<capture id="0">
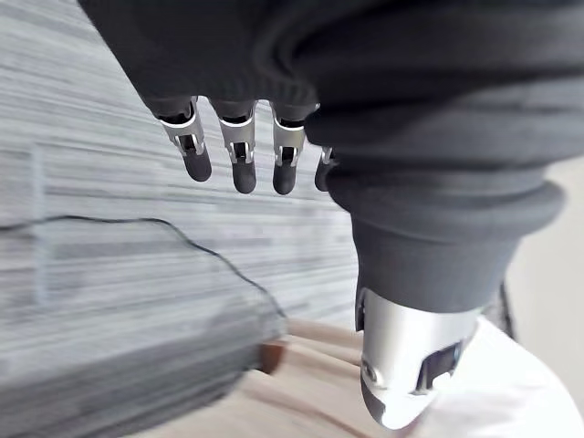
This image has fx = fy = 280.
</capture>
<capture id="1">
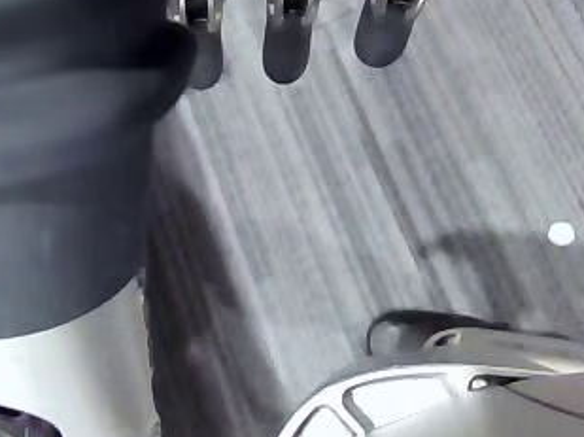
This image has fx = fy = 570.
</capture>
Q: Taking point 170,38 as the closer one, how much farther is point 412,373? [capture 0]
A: 21 millimetres
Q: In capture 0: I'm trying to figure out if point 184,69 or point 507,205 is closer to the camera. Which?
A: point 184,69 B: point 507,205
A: B
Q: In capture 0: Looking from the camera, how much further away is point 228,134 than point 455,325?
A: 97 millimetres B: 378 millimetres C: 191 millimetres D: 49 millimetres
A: A
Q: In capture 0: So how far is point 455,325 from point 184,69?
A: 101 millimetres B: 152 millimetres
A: A
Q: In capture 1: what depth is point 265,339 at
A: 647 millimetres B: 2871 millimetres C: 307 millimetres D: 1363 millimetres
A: A
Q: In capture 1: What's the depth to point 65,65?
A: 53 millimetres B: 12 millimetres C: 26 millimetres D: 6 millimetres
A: A
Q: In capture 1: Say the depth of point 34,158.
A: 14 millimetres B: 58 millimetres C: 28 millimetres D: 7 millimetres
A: B
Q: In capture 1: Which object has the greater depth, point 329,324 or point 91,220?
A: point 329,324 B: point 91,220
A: A
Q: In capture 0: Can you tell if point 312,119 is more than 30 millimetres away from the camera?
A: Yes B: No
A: A
